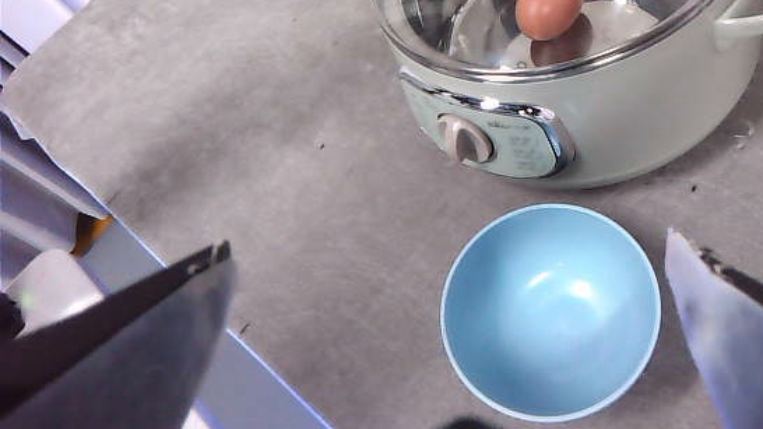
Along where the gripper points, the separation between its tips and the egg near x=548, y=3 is 0.318 m.
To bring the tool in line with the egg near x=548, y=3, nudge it right.
